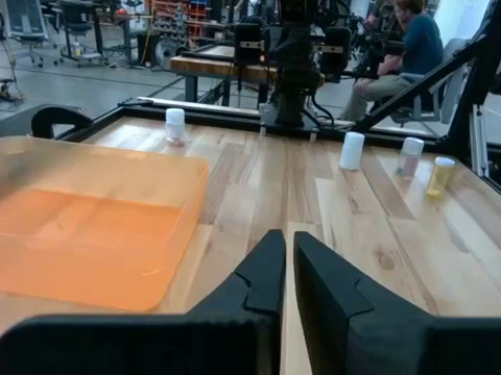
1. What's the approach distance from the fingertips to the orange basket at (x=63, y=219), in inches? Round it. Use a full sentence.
Projected onto the approach axis, the distance from the fingertips to the orange basket at (x=63, y=219) comes to 10 inches.
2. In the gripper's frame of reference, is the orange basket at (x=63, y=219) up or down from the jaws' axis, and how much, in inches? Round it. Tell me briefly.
Move the gripper 4 inches down.
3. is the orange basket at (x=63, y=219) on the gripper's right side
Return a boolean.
false
